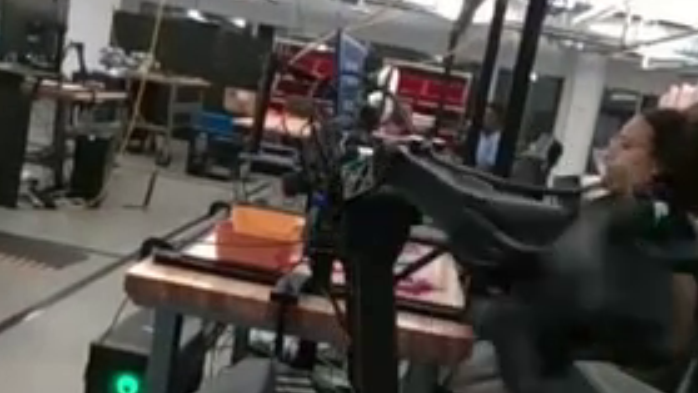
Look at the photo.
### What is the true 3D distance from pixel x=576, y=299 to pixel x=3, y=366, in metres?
3.21 metres

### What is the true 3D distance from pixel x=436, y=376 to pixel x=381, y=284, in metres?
1.03 metres

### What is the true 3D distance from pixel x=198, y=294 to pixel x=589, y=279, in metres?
1.42 metres

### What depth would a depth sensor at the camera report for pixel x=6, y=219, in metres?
5.43 metres

